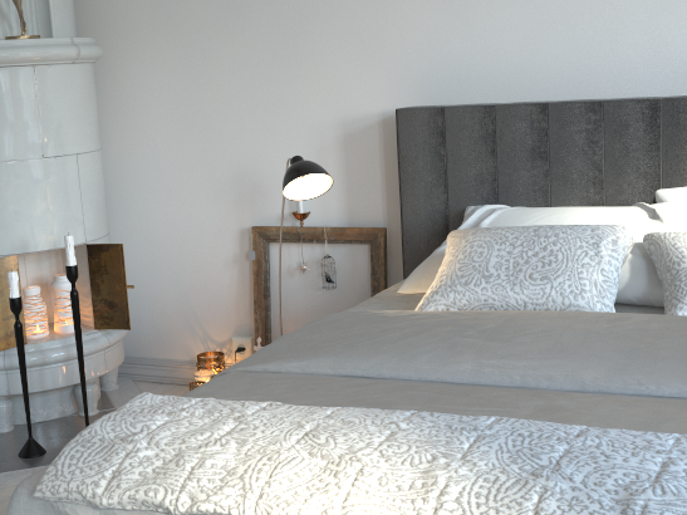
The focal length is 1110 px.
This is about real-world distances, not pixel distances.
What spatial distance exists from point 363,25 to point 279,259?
2.79ft

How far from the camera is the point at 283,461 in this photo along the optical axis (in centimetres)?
177

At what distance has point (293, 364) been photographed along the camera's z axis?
246 cm

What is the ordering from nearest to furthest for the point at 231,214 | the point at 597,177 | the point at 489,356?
the point at 489,356 < the point at 597,177 < the point at 231,214

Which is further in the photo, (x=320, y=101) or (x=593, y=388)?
(x=320, y=101)

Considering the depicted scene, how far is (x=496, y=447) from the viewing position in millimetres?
1730

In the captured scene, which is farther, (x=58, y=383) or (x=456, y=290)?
(x=58, y=383)

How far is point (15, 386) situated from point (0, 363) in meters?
0.10

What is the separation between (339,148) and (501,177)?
0.66 meters

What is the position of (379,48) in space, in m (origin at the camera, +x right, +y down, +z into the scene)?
(0.12, -0.71, 3.79)

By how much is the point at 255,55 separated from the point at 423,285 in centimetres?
125

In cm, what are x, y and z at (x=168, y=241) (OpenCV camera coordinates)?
(-68, -6, 430)

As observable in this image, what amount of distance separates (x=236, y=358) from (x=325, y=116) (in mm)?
992

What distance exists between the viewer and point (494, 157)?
3528 mm

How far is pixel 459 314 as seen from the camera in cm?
266

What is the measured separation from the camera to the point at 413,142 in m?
3.63

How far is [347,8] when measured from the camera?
12.5 ft

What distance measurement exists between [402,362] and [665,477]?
0.85 metres

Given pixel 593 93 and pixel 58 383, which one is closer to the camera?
pixel 593 93

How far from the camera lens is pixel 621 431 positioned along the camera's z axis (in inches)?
70.4

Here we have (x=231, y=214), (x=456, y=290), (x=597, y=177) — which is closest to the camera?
(x=456, y=290)

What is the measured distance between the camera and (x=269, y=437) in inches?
73.4

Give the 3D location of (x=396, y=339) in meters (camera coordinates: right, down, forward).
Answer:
(0.12, 0.18, 2.47)
